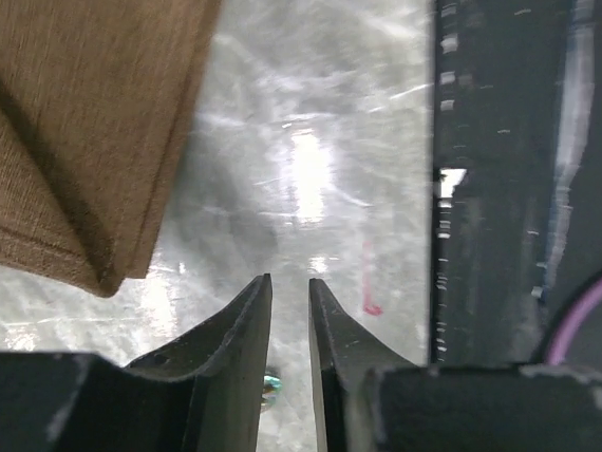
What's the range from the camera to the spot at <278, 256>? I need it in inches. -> 7.3 in
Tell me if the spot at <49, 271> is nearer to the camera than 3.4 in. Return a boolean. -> false
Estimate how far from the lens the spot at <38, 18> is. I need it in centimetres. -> 13.9 cm
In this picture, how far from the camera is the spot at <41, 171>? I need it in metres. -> 0.149 m
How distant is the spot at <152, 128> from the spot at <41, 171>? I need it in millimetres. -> 42 mm
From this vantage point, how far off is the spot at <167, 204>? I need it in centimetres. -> 16.8 cm
